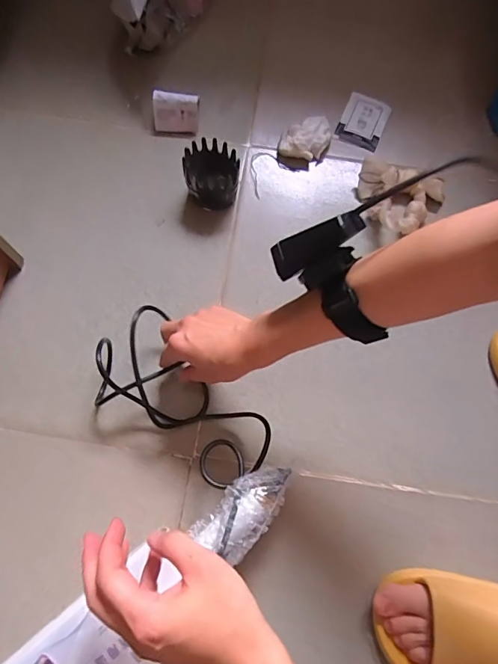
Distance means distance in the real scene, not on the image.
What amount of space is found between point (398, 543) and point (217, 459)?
0.702ft

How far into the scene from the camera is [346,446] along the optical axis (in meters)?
0.50

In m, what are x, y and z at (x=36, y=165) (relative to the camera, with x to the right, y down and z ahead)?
(-0.271, -0.212, 0.575)

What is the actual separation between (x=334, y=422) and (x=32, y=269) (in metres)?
0.40

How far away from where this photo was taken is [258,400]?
1.663ft

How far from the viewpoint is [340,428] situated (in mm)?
503

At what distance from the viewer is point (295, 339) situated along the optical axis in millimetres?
370

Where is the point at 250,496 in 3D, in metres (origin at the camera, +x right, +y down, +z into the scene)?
(0.001, 0.153, 0.419)

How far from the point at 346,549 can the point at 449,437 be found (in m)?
0.17

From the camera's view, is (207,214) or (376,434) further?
(207,214)

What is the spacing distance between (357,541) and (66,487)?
31.6 cm

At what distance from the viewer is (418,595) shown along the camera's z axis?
0.43 metres

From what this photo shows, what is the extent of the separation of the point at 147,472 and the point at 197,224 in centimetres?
29.7

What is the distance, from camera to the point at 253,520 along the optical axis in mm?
411

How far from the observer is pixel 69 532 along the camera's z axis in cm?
46.9

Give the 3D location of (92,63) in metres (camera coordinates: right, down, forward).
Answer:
(-0.207, -0.356, 0.598)

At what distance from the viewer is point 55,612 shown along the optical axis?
441 millimetres

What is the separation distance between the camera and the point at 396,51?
36.59 inches

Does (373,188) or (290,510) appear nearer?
(290,510)

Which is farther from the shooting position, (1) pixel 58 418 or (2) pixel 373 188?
(2) pixel 373 188

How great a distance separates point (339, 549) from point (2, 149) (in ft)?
2.05
